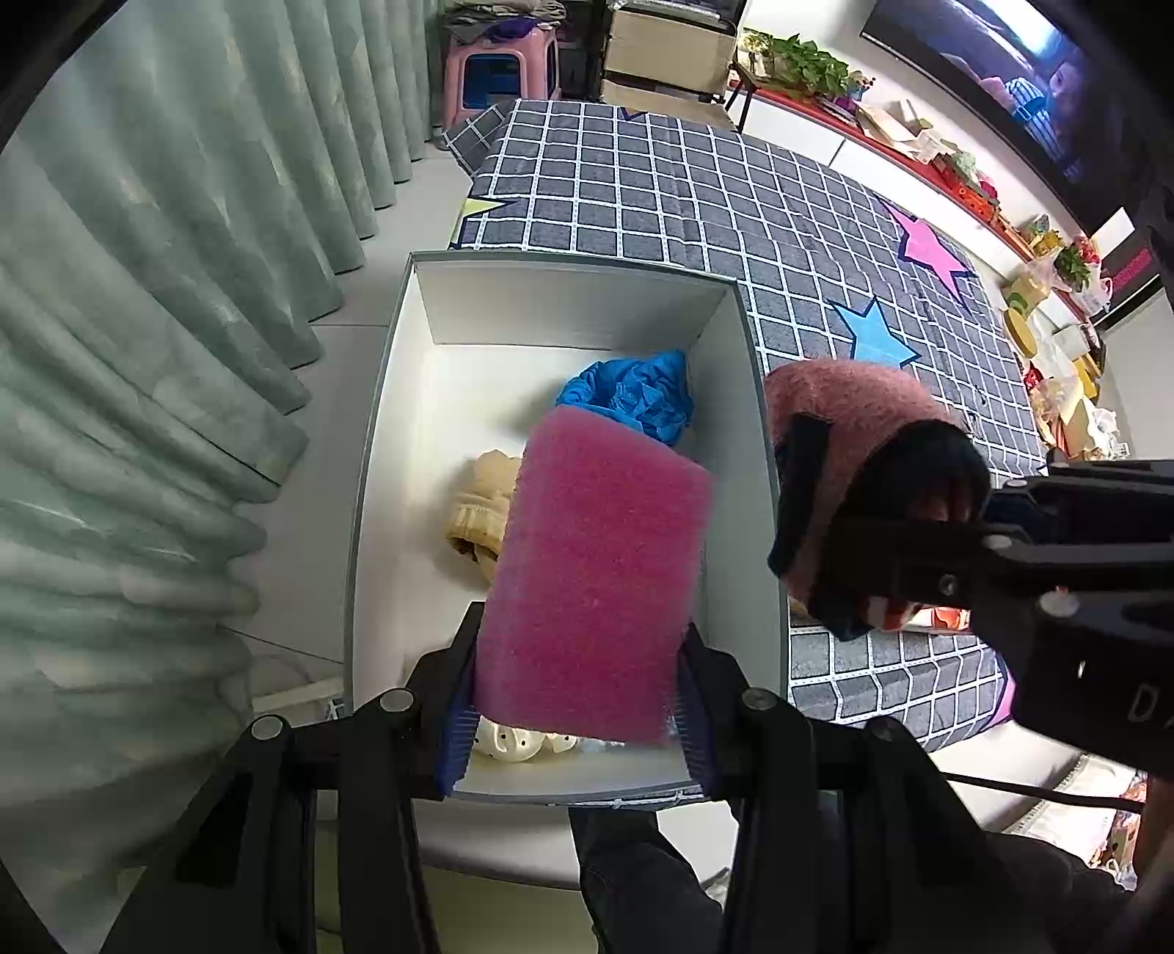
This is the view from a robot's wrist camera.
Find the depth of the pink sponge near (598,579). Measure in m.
Roughly 0.091 meters from the viewpoint.
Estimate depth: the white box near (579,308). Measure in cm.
It's about 28.3 centimeters away.
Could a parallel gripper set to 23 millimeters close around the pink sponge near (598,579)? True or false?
False.
